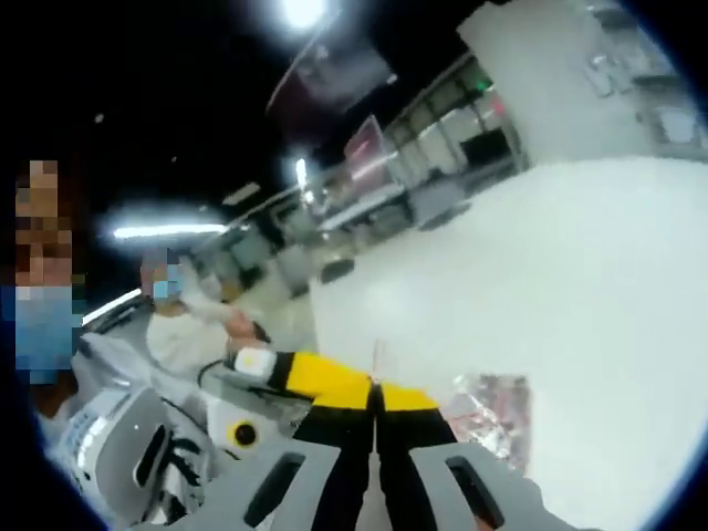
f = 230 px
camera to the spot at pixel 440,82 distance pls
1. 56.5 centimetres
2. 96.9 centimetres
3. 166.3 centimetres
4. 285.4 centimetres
4
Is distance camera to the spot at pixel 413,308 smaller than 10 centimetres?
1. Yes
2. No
2
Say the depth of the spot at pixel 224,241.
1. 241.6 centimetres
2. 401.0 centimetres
2
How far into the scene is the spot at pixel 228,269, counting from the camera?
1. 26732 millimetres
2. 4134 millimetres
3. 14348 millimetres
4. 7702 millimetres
2
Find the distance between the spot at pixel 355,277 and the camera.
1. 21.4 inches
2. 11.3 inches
1
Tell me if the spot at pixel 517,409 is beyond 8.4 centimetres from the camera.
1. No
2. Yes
2
